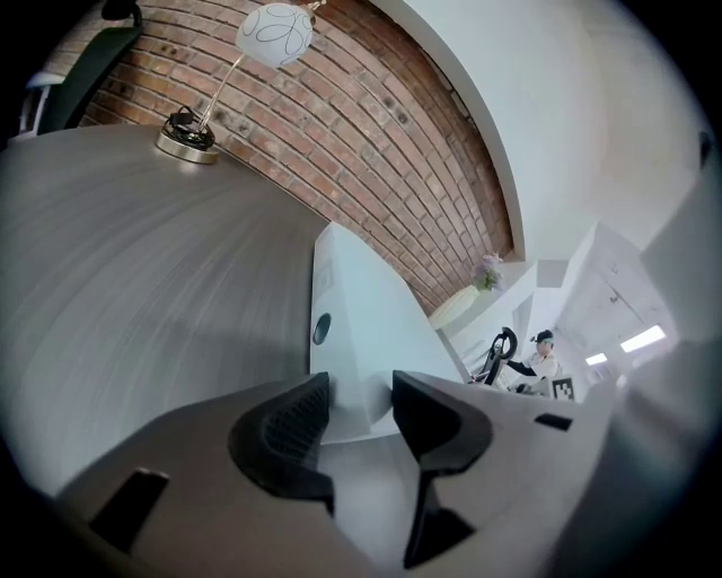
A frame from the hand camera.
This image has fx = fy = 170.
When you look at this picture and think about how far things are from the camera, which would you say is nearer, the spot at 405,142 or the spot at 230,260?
the spot at 230,260
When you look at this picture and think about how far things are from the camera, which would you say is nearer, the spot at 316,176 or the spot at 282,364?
the spot at 282,364
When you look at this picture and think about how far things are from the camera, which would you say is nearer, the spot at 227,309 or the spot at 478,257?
the spot at 227,309
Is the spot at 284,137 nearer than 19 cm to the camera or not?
no
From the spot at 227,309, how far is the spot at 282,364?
6.8 cm
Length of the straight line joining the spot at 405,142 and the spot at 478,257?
80.1 cm
